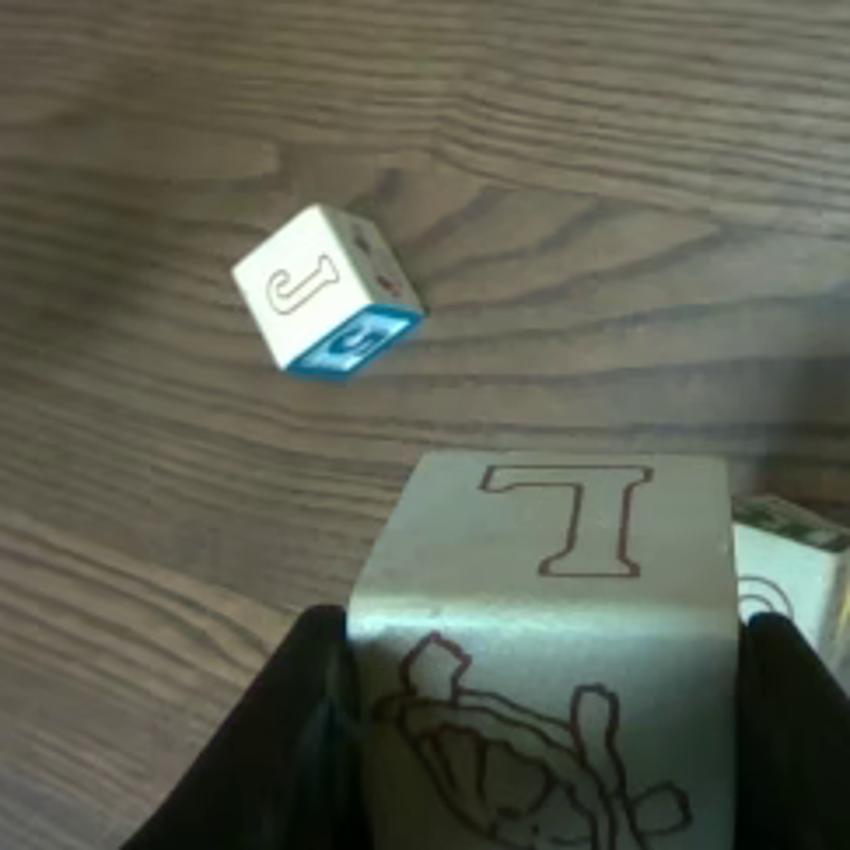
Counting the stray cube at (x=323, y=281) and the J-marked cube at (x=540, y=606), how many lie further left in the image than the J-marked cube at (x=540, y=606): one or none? one
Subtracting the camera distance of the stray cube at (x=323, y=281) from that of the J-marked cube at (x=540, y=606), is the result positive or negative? negative
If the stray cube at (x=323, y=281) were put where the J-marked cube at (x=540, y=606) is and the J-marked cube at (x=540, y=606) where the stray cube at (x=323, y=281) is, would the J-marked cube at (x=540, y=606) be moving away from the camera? yes
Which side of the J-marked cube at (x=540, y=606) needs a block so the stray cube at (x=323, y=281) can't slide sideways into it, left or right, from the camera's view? left
